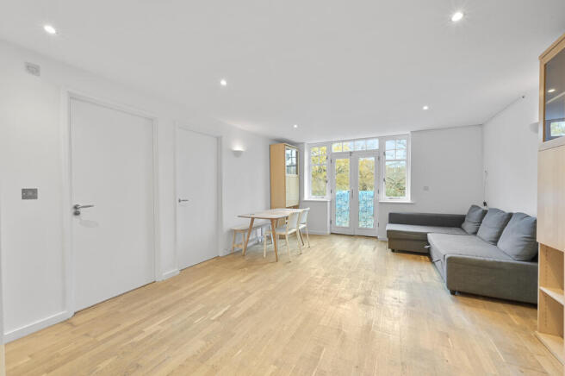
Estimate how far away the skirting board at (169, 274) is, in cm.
285.3
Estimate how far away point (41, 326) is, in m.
1.813
